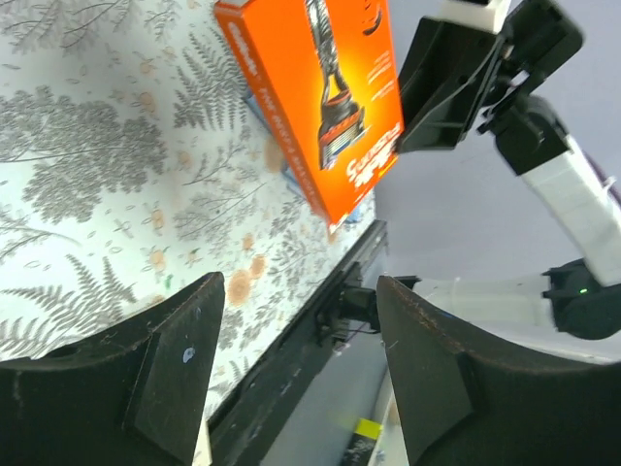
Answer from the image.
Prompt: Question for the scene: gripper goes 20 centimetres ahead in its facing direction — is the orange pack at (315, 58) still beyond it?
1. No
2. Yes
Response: 1

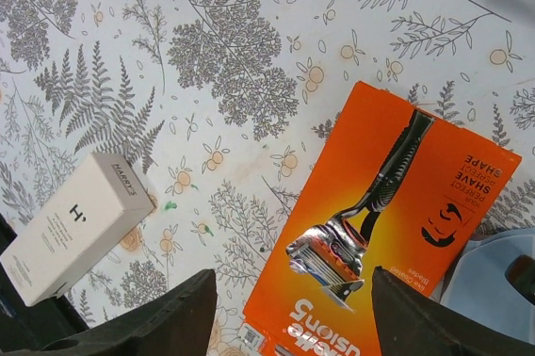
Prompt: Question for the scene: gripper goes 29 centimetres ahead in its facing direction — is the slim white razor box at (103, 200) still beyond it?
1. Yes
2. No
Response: 2

